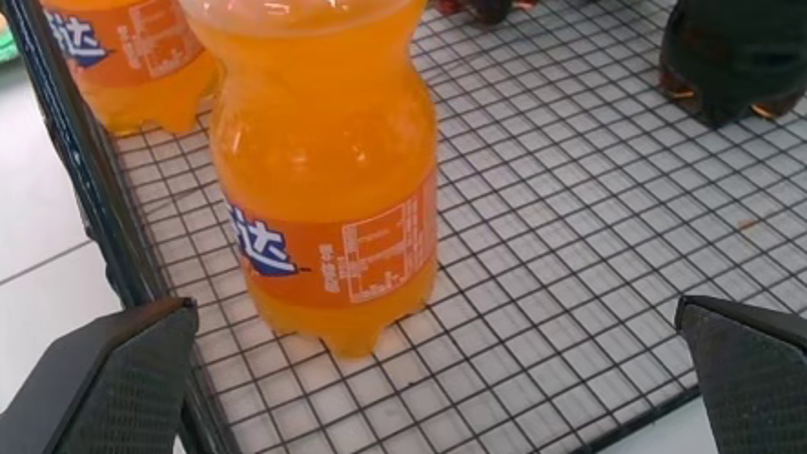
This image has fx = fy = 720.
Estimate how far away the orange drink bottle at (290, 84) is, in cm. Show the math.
True size ≈ 5.0 cm
Edge pixels: (219, 87), (421, 79)
Size in the image = √((421 − 219)² + (87 − 79)²) = 202 px
Depth = focal length × true size ÷ size in the image = 720 × 5.0 ÷ 202 = 17.8 cm
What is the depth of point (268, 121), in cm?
16.9
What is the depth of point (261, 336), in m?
0.239
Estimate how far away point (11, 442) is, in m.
0.065
